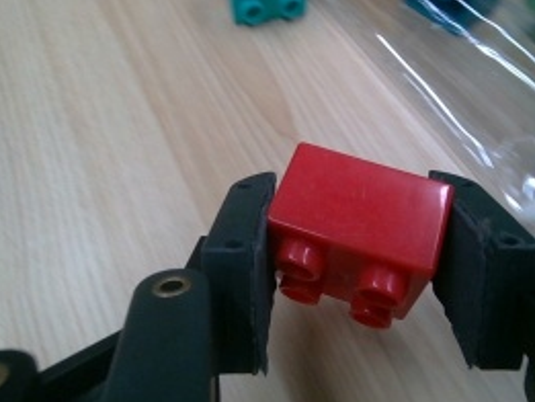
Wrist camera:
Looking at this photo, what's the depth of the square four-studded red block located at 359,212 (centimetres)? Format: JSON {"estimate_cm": 7.0}
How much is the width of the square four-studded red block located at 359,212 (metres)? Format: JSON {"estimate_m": 0.026}
